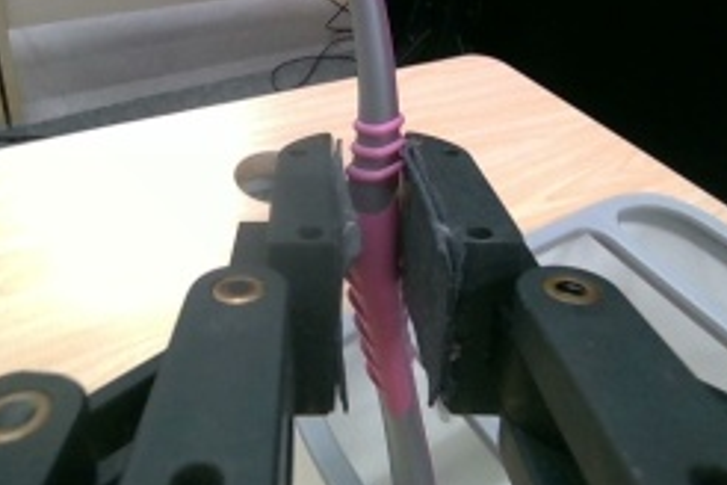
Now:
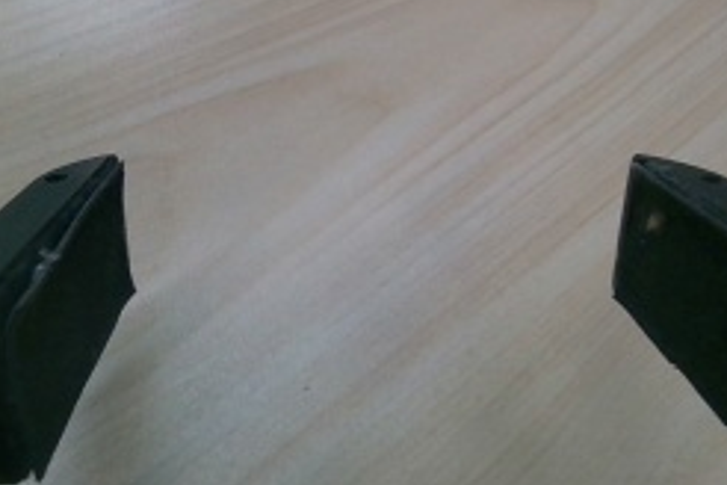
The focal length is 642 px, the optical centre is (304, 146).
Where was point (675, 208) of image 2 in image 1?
on the gripper
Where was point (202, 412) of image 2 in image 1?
out of view
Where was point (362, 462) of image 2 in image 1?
out of view
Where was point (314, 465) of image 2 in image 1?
out of view
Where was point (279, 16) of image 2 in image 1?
out of view
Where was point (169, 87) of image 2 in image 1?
out of view
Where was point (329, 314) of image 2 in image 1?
out of view
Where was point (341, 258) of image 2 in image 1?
out of view
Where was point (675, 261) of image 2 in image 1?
on the gripper
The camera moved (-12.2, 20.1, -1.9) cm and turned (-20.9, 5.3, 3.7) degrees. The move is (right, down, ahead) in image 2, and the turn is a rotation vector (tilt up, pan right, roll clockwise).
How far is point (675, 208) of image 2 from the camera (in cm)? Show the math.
Same point in image 1: it moves with the camera, so can't triangulate
Depth ≈ 8.2 cm
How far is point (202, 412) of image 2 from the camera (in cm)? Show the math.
Same point in image 1: out of view, so can't triangulate
Depth ≈ 11.3 cm
